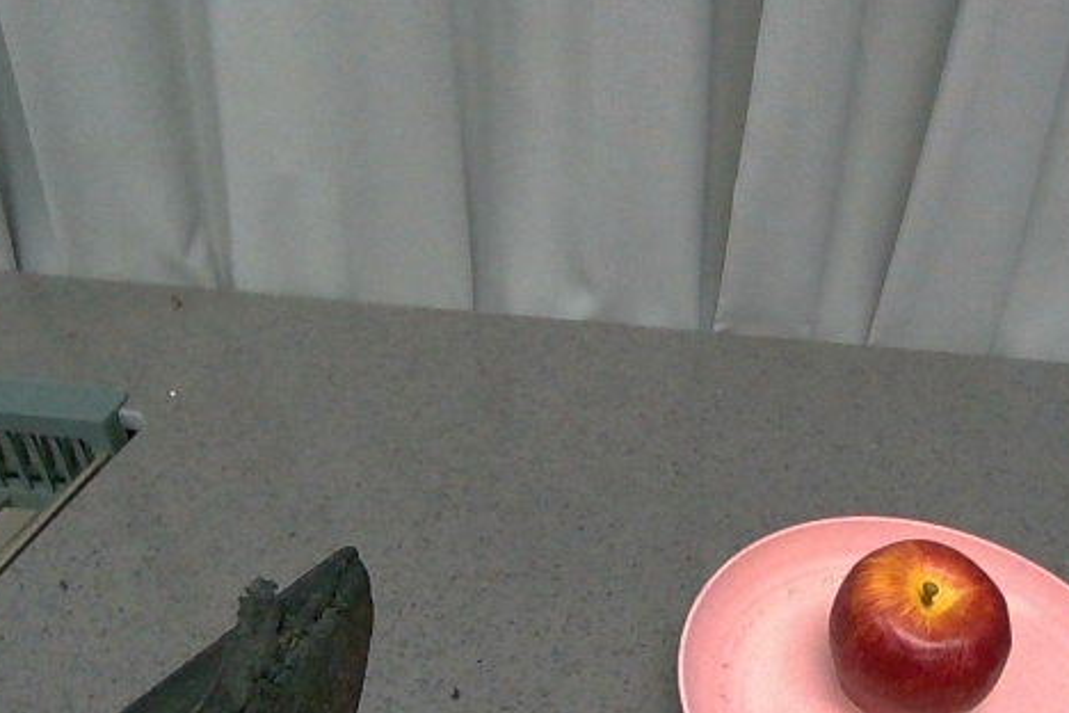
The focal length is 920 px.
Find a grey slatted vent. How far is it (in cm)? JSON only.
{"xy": [21, 435], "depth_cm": 60.6}
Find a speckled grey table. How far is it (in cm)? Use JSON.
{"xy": [453, 449], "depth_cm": 59.8}
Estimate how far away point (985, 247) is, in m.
0.69
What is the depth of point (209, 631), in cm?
45.7
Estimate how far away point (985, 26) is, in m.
0.60
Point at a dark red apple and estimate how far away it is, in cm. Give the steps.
Position in the image: (919, 629)
Opposite edges: (851, 569), (982, 700)
Size in pixels = √((982 - 851)² + (700 - 569)²) = 185 px
True size ≈ 7.8 cm
Distance = focal length · true size / size in pixels = 920 · 7.8 / 185 = 38.8 cm
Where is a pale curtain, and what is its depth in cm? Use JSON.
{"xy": [615, 83], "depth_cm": 64.9}
